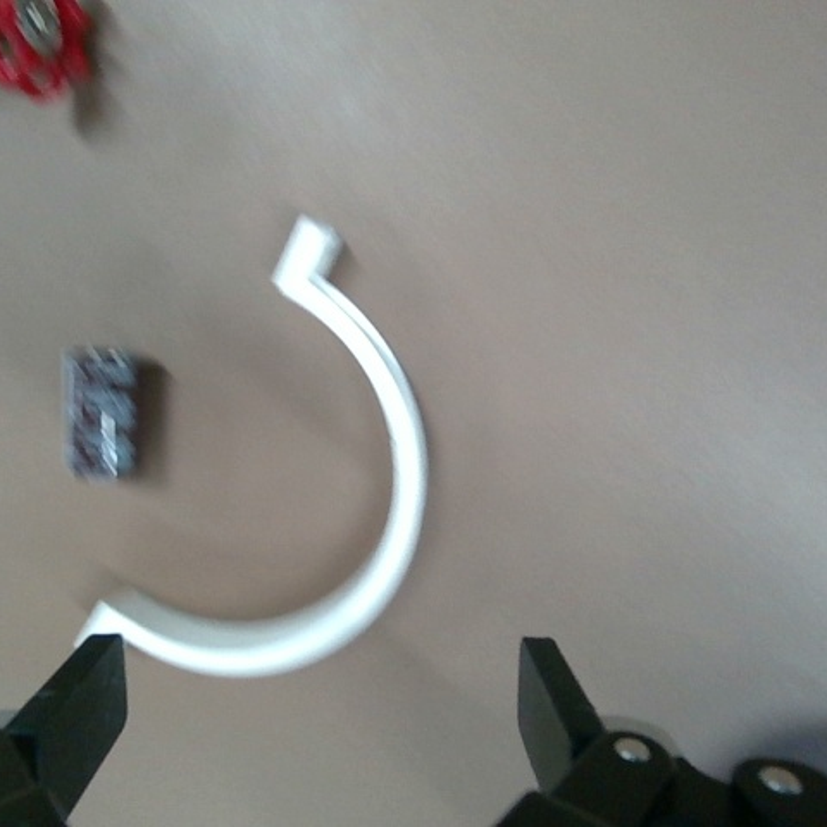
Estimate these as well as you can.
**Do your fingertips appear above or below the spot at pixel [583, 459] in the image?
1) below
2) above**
1)

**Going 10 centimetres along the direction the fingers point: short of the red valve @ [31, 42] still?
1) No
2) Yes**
1)

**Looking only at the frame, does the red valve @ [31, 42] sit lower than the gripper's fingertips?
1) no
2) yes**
1)

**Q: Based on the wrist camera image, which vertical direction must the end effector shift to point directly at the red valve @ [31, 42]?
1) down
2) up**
2)

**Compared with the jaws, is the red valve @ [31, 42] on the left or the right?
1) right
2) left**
2)

